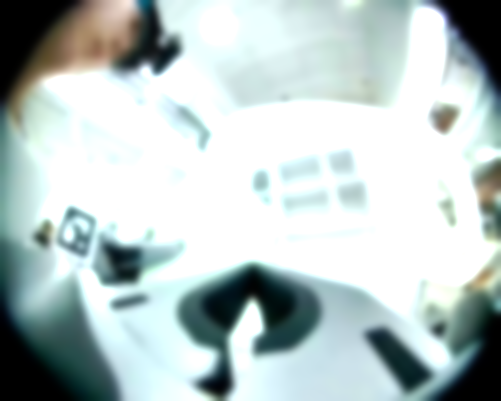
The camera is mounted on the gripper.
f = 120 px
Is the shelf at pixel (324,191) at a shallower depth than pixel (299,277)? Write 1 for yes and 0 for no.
0
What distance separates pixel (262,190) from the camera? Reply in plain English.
Maybe 39.1 in.
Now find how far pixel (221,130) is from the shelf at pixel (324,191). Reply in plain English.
I'd say 94.1 in.
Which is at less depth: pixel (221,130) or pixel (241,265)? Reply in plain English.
I'd say pixel (241,265).
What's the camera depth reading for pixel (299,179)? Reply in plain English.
Roughly 43.6 in from the viewpoint.
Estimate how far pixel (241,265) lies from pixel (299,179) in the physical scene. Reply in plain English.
That's roughly 45.3 in.
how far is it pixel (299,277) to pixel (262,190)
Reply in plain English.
Around 36.7 in, point to point.
